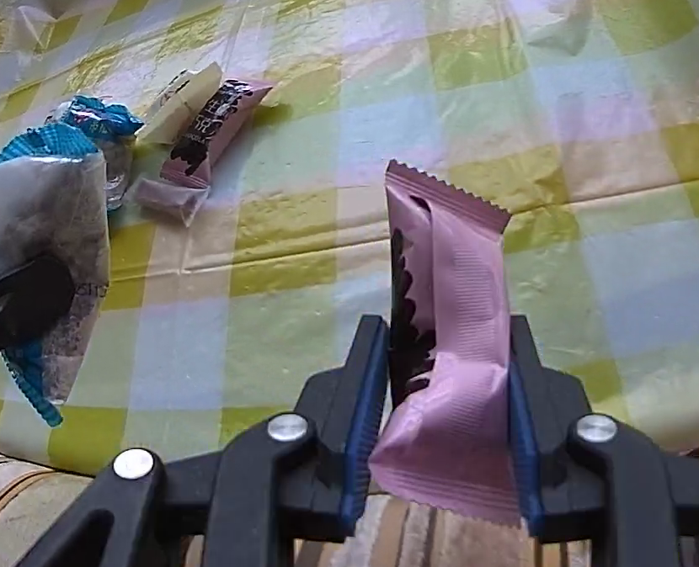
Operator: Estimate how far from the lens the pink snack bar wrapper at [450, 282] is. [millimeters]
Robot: Depth: 113 mm.
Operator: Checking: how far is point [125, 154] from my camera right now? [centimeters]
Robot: Close to 30.8 cm.
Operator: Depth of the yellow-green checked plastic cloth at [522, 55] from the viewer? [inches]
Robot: Its depth is about 10.5 in.
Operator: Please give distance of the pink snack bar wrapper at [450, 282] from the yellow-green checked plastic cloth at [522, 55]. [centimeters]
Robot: About 21.7 cm apart.
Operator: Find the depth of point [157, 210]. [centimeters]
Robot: The depth is 29.6 cm.
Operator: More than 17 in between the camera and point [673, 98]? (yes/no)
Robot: no
